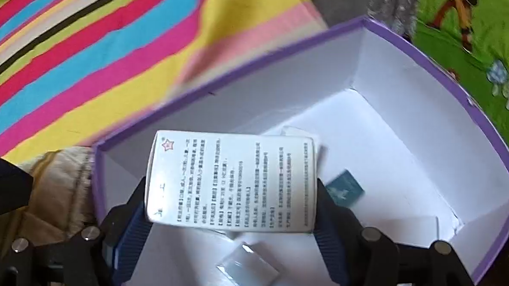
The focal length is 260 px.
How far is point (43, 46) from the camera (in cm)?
34.7
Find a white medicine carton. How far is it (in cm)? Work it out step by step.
Pixel: (227, 182)
Endpoints: (229, 230), (233, 133)
Size in the image = √((233 - 229)² + (230 - 133)²) = 97 px
Actual size ≈ 3.8 cm
Distance from the camera = focal length · actual size / size in the image = 260 · 3.8 / 97 = 10.2 cm
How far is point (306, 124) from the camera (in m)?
0.31
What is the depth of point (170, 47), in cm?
25.8
